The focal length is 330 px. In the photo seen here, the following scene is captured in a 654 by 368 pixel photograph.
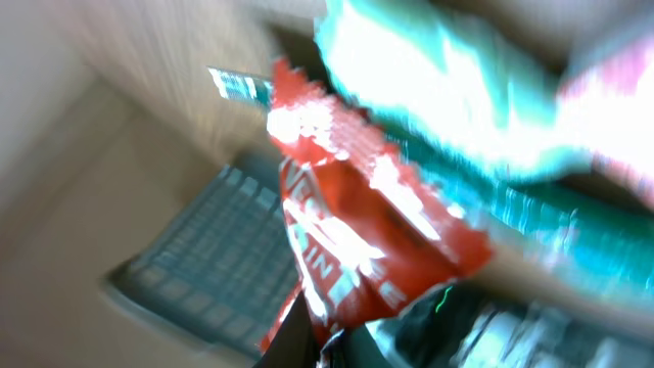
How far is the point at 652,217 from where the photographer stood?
0.573 feet

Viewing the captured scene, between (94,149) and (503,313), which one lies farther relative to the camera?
(94,149)

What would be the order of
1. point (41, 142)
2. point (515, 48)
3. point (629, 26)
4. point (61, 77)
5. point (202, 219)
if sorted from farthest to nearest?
point (41, 142) > point (61, 77) > point (202, 219) > point (515, 48) > point (629, 26)

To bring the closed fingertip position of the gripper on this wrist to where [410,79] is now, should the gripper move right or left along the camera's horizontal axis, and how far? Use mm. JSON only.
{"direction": "right", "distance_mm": 38}

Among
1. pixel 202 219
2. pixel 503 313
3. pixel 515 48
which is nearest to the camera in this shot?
pixel 515 48

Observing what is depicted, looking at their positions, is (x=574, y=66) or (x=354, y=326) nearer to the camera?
(x=354, y=326)

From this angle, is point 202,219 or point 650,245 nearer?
point 650,245

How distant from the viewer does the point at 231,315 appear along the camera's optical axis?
49.0 centimetres

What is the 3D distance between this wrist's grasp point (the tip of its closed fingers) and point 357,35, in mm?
108

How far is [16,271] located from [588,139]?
101.6cm

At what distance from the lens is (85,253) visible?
778mm

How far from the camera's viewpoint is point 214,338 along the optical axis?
478 mm

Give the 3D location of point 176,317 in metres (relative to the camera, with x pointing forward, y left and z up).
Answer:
(0.474, 0.212, -0.194)

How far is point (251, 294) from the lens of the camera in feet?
1.646

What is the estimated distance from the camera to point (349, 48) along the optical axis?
0.481 feet

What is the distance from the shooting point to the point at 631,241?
0.172 meters

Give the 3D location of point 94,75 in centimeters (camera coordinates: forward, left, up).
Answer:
(76.5, 53.5, 25.1)

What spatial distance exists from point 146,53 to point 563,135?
45.2cm

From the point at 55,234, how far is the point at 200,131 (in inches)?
18.15

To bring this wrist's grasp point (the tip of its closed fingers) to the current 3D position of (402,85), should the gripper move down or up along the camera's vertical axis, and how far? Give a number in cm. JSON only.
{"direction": "up", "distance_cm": 7.8}

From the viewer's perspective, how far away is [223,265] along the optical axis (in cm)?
50.1

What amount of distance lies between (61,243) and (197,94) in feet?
1.986

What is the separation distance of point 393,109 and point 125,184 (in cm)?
84.6

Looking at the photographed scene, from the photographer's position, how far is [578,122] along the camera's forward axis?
0.389 ft

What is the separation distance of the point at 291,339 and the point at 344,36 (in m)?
0.124

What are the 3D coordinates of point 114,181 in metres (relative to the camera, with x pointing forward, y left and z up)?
(0.815, 0.517, 0.003)

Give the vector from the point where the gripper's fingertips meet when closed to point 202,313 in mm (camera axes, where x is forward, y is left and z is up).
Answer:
(389, 177, -156)
